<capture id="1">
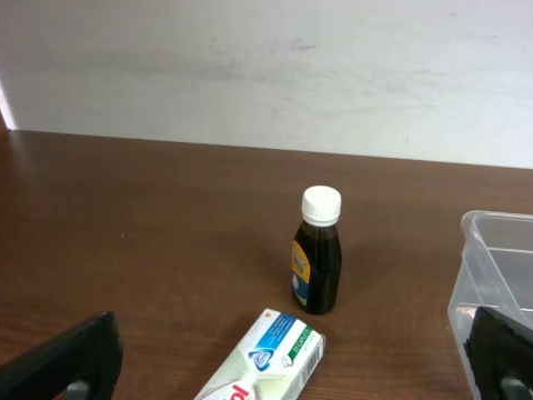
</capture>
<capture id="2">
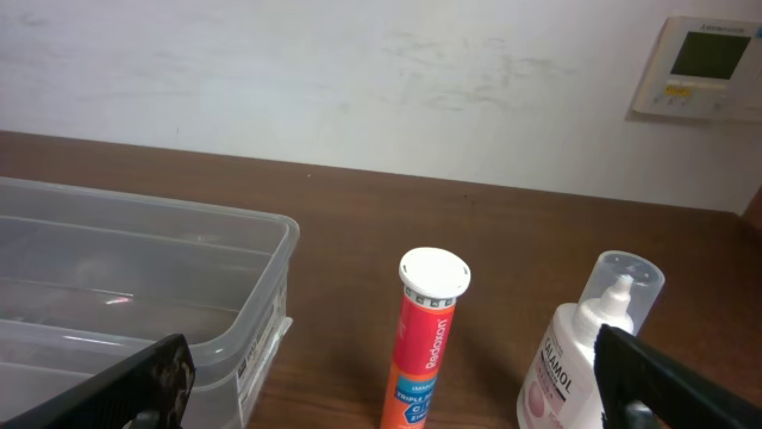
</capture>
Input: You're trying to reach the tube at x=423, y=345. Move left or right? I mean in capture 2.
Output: Going by the photo, right.
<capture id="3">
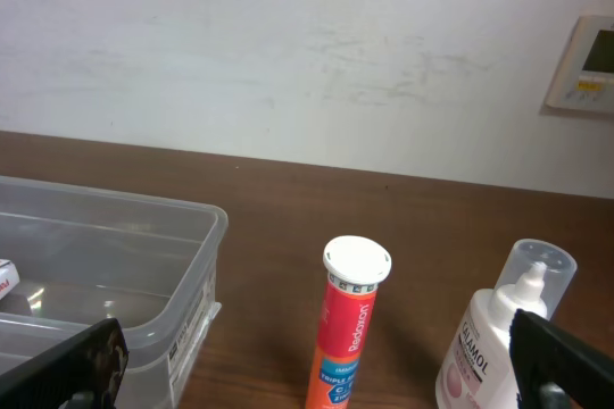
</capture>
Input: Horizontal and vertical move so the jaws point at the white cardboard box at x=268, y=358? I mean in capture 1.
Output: Translate 2.0 centimetres to the left and 13.2 centimetres down.
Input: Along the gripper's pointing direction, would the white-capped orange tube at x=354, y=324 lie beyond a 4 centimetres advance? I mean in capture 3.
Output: Yes.
